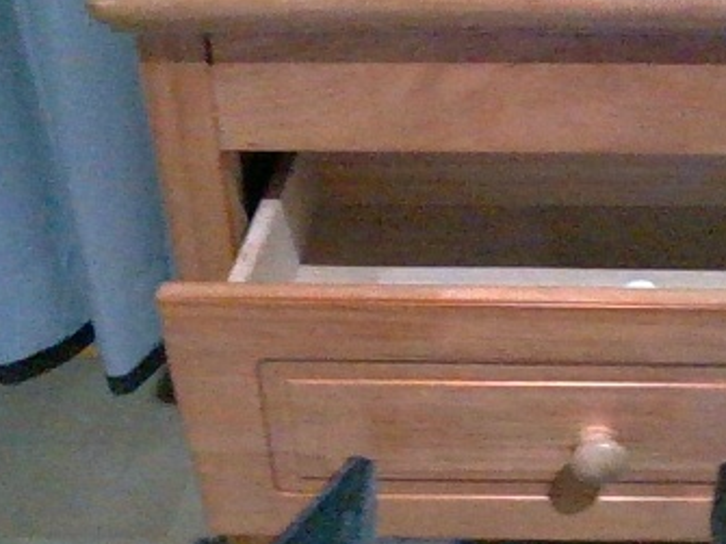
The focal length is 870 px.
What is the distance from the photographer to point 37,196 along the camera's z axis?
0.880m

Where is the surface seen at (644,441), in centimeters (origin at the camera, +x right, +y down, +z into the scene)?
(12.6, 7.6, 37.4)

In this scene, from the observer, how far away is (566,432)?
37.6 cm

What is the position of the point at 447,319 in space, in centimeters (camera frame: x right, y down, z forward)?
(3.5, 2.0, 35.3)

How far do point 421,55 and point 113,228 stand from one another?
1.548ft

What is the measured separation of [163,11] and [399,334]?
19.3 cm

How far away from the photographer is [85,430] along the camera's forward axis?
89.9cm

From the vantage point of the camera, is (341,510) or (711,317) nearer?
(341,510)

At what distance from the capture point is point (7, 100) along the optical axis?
0.829 m

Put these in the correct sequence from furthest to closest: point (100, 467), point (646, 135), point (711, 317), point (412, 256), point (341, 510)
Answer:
point (100, 467) → point (412, 256) → point (646, 135) → point (711, 317) → point (341, 510)

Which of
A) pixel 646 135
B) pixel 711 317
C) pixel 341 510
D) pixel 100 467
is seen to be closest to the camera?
pixel 341 510

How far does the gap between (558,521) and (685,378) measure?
98mm

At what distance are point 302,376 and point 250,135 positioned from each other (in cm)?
14.7

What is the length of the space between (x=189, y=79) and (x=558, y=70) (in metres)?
0.182

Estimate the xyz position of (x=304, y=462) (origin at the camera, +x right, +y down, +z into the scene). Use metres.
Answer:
(-0.026, 0.088, 0.400)

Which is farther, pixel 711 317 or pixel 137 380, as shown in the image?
pixel 137 380

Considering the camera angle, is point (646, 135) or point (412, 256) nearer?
point (646, 135)

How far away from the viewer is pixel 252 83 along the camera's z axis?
0.444 m

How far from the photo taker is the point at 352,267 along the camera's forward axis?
57.2 cm

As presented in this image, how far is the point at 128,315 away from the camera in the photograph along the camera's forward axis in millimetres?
871

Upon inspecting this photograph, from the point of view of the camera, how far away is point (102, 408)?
929 millimetres

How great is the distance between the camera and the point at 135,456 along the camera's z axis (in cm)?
85.8

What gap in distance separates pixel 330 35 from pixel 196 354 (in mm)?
167
